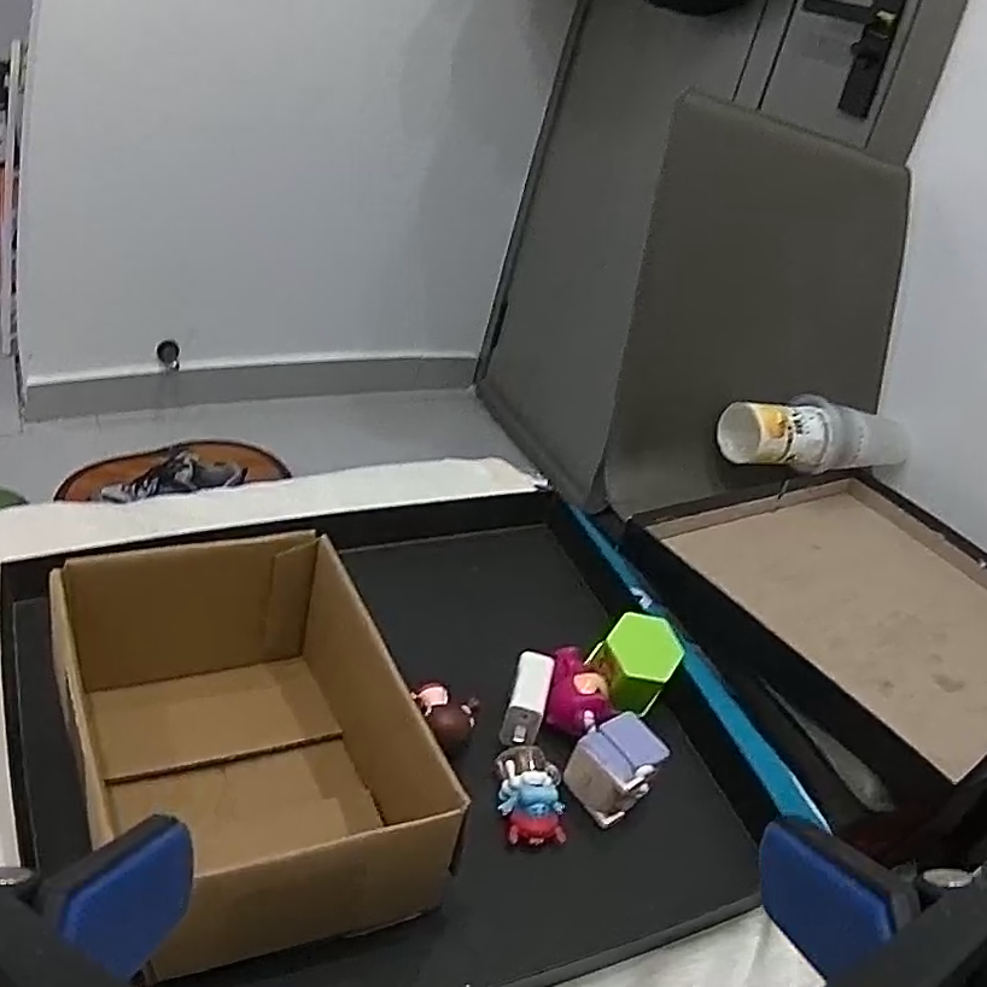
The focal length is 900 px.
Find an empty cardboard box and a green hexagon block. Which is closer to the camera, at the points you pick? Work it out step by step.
Empty cardboard box: pixel (249, 736), depth ≈ 50.6 cm
Green hexagon block: pixel (643, 660), depth ≈ 56.0 cm
Compare the depths: 50.6 < 56.0
Answer: empty cardboard box
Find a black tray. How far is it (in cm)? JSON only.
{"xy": [574, 929], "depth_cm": 47.0}
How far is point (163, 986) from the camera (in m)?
0.386
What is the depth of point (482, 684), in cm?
58.6
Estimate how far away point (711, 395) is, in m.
0.896
